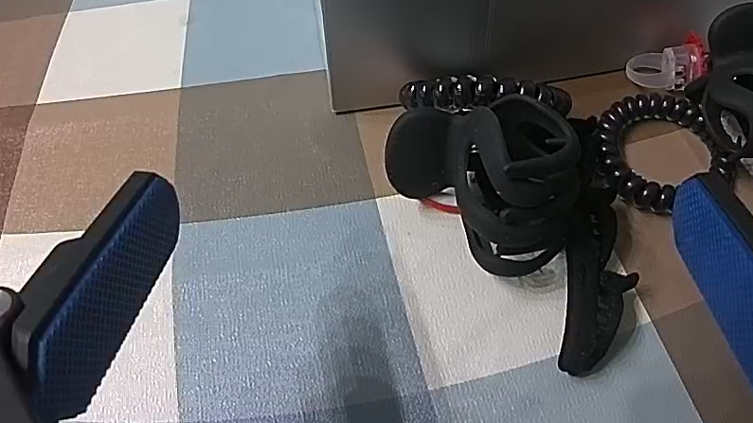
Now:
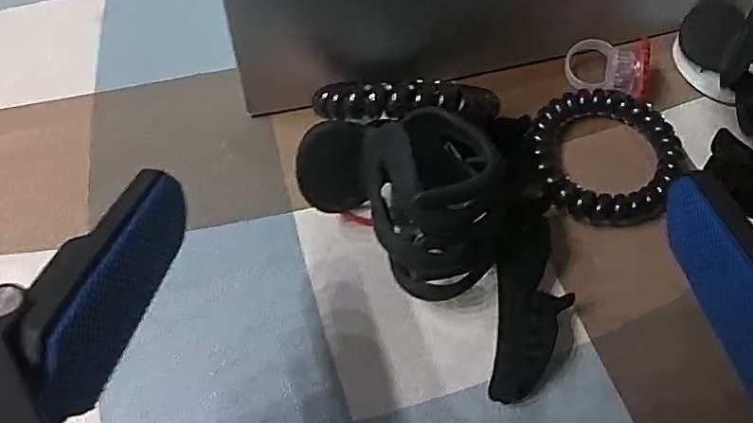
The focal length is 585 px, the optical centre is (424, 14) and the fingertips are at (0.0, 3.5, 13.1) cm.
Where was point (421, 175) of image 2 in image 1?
[509, 151]
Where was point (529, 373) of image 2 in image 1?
[597, 347]
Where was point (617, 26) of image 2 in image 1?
[675, 39]
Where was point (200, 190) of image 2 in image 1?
[285, 178]
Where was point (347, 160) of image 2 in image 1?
[434, 146]
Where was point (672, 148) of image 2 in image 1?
[724, 150]
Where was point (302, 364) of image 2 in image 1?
[378, 338]
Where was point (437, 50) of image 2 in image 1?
[509, 57]
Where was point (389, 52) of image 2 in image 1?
[467, 56]
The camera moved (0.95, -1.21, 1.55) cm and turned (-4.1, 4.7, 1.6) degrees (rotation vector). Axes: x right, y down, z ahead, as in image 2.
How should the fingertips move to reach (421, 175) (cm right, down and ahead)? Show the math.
Match in image 1: (509, 151)
Lens distortion: small
With the camera's turn undone = (509, 151) rotated by (4.1, -4.7, -1.6) degrees = (463, 105)
Disparity in y = 105 − 175 = -70 px
Pixels from centre = 105 − 14 = 91 px
Depth = (focal length × move down − pixels from centre × move ahead) / disparity = (585 × (-1.21) − 91 × 1.55) / (-70) = (-707.85 − 141.05) / (-70) = -848.9 / (-70) = 12.1 cm
Right of the camera = (x − centre x) × depth / focal length = (421 − 424) × 12.1 / 585 = -0.1 cm
Down from the camera = (y − centre y) × depth / focal length = (175 − 14) × 12.1 / 585 = 3.3 cm
From the fingertips = (right, down, depth) − fingertips = (-0.1, 3.3, 12.1) − (0.0, 3.5, 13.1) = (-0.1, -0.2, -1.0) cm
Would the fingertips close on that exact spot? yes
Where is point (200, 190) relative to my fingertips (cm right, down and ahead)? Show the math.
Match in image 1: (285, 178)
Lens distortion: too large to triangulate
Depth ≈ 15.9 cm
Right of the camera ≈ -6.7 cm
Down from the camera ≈ 5.2 cm
From the fingertips = (right, down, depth) − fingertips = (-6.7, 5.2, 15.9) − (0.0, 3.5, 13.1) = (-6.7, 1.7, 2.8) cm
Would the fingertips close on that exact spot? no
